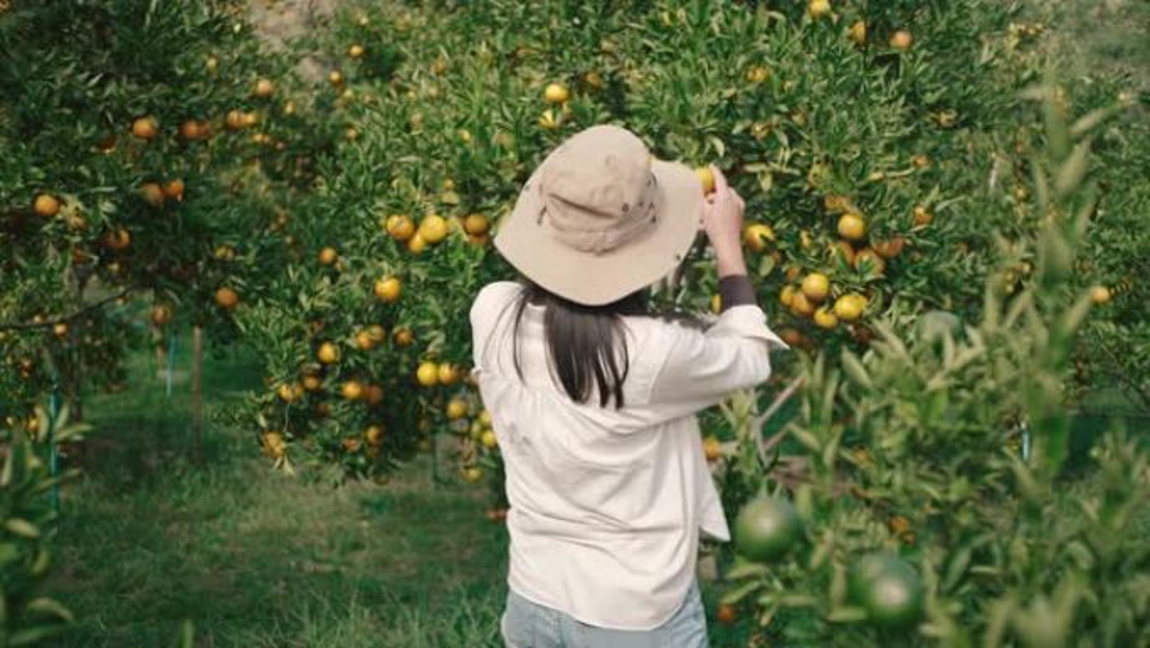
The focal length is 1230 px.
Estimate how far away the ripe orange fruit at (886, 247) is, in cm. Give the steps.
Edge pixels: (872, 249), (905, 241)
Actual size ≈ 9.0 cm
Size in pixels = √((905 − 872)² + (249 − 241)²) = 34 px
Depth = focal length × actual size ÷ size in pixels = 1230 × 9.0 ÷ 34 = 325.6 cm
